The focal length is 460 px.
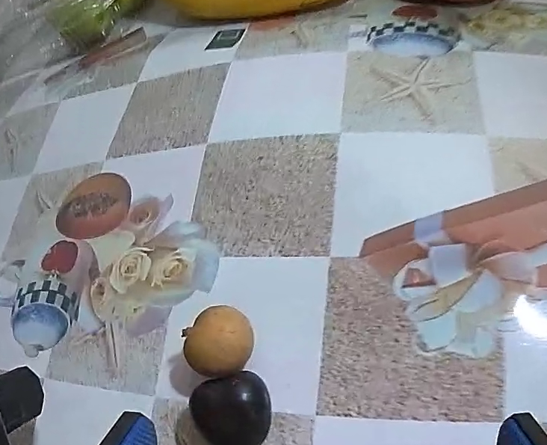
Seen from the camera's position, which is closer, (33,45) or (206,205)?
(206,205)

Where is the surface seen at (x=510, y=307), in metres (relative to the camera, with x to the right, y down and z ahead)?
(0.087, 0.029, 0.150)

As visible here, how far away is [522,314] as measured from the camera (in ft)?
0.482

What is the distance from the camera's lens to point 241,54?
0.868ft

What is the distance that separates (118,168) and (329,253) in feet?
0.438

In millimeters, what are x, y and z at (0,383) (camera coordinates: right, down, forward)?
(-97, 51, 133)

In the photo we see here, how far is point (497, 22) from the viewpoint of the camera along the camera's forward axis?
9.03 inches

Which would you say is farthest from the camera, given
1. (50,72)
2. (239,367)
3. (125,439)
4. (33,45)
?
(33,45)

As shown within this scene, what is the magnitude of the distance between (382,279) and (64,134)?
0.752 ft

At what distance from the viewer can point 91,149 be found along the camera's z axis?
263 mm

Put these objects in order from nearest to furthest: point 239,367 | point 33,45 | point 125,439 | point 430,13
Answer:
point 125,439 < point 239,367 < point 430,13 < point 33,45

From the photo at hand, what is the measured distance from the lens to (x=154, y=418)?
168mm

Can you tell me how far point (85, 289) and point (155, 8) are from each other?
0.251 meters

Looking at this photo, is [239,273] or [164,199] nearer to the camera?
[239,273]

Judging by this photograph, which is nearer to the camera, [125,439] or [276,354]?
[125,439]

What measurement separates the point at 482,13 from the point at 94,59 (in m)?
0.277

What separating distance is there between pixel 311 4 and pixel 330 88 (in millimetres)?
83

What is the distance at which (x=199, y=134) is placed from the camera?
23.7 centimetres

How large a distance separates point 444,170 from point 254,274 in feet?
0.301

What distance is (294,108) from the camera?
22.7 centimetres

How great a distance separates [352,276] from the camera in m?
0.174

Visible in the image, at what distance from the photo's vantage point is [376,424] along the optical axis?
0.144 meters

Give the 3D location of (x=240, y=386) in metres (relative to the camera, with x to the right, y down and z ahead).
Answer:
(-0.011, 0.053, 0.144)
